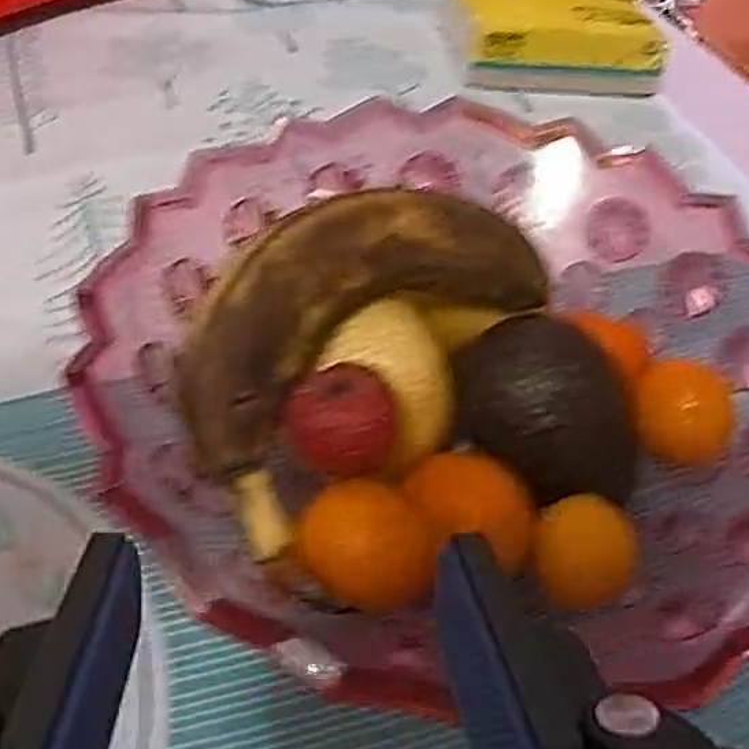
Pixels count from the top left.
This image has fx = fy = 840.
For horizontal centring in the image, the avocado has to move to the left.
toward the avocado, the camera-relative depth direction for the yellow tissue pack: closer
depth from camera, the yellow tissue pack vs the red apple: farther
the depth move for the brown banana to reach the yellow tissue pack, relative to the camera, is farther
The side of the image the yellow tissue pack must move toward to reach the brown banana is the left.
